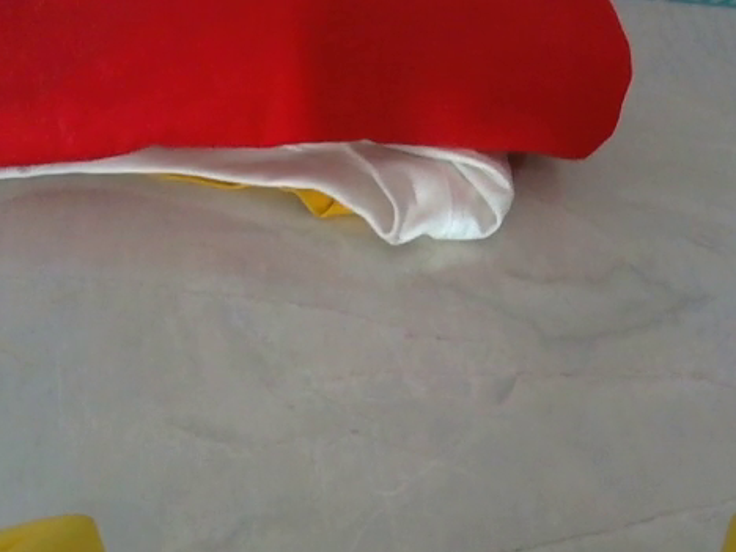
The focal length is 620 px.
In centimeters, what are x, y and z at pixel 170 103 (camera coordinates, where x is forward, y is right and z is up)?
(21.7, -6.6, 5.8)

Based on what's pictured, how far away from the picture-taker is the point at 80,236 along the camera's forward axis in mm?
227

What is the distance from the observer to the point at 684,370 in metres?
0.186

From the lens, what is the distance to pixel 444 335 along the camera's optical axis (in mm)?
196

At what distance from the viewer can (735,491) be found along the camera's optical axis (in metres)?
0.159

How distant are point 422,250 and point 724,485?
12.0cm

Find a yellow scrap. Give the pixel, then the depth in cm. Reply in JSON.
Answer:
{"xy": [324, 202], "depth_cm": 23.0}

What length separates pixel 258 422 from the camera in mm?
175

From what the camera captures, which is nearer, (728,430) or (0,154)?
(728,430)

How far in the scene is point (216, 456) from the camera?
0.551 feet

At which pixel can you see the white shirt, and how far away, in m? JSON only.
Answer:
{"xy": [439, 197], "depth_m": 0.219}

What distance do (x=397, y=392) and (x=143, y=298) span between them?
0.090 metres

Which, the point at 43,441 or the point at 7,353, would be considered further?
the point at 7,353

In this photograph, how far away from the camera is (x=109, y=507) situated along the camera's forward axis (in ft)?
0.521

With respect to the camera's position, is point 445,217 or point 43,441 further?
point 445,217

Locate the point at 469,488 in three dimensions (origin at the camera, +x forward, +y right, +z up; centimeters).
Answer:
(16.1, 2.7, -5.7)

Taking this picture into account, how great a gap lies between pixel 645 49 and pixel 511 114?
163mm

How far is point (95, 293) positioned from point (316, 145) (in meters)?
0.091

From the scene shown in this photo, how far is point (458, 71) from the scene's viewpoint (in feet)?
0.691
